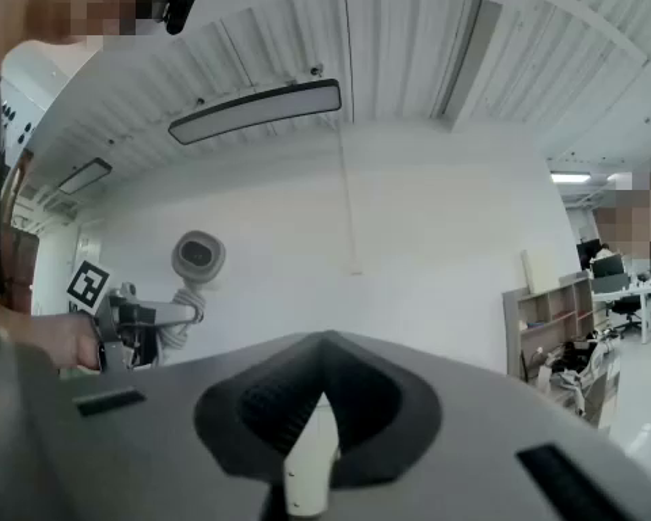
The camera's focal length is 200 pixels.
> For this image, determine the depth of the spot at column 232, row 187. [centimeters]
163.4
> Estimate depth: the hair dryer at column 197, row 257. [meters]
0.260
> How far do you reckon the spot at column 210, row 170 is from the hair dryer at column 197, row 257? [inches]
76.4
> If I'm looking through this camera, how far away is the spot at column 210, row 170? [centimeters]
171.4
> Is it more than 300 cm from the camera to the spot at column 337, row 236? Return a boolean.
False
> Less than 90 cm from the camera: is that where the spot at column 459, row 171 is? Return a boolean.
False
